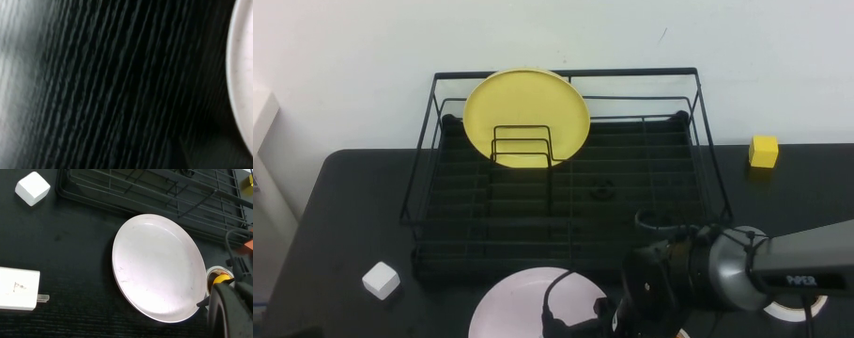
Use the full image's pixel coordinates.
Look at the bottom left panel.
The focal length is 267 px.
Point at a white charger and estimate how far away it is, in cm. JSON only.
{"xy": [15, 289], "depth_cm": 33.9}
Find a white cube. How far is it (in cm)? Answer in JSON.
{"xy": [32, 188], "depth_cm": 41.3}
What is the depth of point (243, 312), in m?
0.086
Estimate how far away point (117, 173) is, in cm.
52.9
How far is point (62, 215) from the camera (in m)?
0.450
